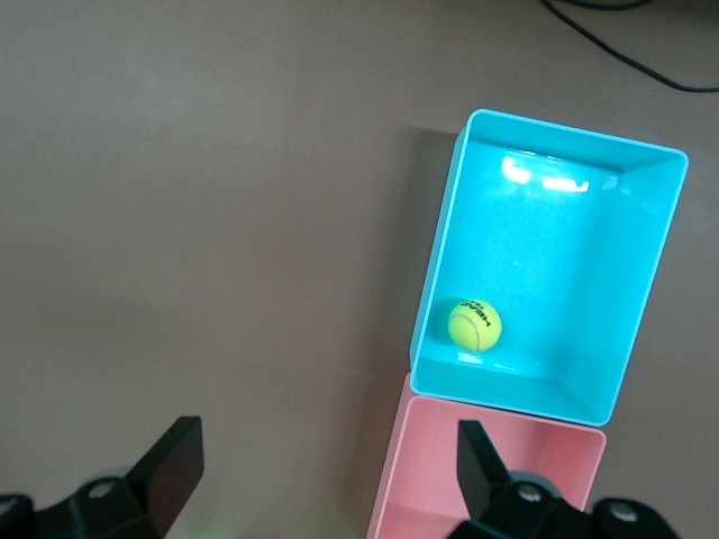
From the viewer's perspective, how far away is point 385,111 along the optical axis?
550mm

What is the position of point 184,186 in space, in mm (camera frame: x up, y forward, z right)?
(110, 565, -232)

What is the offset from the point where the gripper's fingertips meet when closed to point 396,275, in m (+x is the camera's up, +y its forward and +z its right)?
(0.054, 0.419, 0.056)

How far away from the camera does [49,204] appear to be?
1.867ft

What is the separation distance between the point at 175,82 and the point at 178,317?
30.6cm

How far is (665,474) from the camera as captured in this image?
2.053ft

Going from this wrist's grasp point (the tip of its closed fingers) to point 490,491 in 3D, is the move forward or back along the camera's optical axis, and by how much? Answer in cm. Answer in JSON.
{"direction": "back", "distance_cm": 5.1}

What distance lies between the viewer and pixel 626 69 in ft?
1.774

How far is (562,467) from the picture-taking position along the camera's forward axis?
0.579m

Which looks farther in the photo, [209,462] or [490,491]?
[209,462]

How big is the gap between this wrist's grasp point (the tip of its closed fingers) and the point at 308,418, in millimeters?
479

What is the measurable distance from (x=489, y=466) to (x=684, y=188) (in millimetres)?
612

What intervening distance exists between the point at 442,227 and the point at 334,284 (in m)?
0.168

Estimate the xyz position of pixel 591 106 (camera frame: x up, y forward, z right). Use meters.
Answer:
(0.210, 0.548, 0.291)

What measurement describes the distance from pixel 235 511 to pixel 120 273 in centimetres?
38.3

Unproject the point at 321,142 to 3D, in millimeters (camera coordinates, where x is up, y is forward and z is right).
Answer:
(166, 556, -52)

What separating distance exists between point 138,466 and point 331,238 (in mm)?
469

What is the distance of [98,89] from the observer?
21.50 inches

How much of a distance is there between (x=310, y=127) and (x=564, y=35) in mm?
336

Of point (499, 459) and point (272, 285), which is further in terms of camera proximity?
point (272, 285)

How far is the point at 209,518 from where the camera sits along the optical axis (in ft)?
2.102

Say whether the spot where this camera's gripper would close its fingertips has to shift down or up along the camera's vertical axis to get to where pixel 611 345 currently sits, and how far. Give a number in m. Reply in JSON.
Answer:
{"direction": "down", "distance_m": 0.030}

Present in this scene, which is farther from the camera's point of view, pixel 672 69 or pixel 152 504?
pixel 672 69

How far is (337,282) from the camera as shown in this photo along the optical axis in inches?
23.01

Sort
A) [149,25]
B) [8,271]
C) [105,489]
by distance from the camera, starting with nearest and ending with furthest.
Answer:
[105,489] < [149,25] < [8,271]

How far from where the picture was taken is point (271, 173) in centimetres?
56.2

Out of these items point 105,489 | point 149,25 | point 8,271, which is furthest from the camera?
point 8,271
